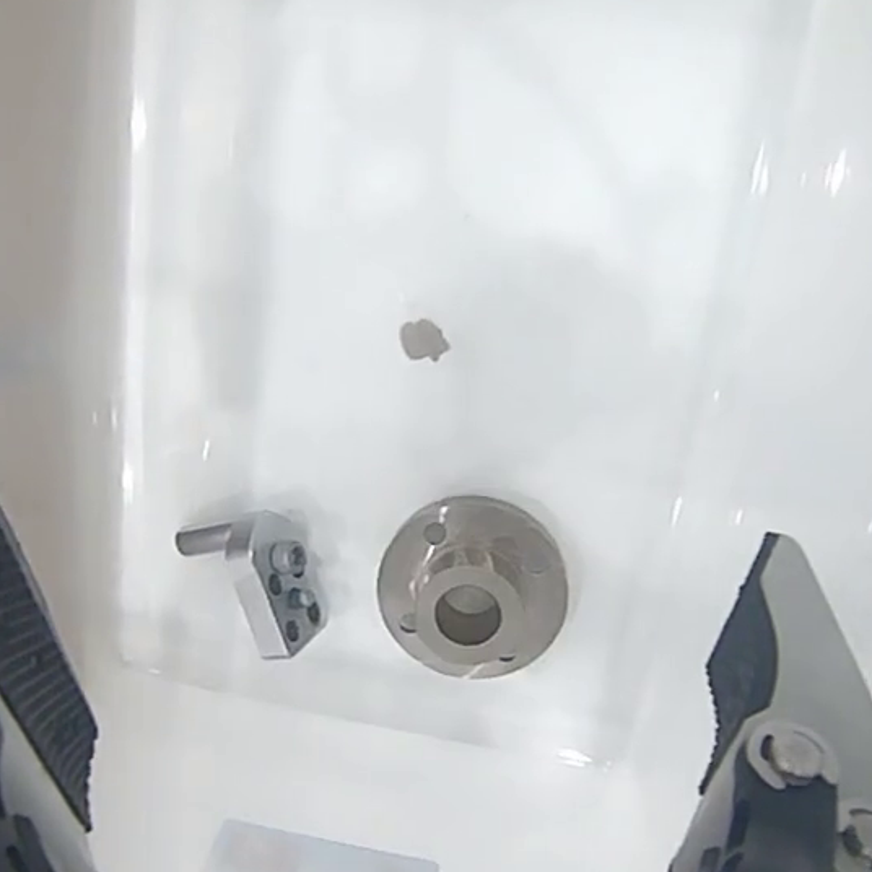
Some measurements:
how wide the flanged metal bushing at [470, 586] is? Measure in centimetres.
About 5.2 cm.

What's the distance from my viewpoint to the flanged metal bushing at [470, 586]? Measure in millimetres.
It's 207 mm away.

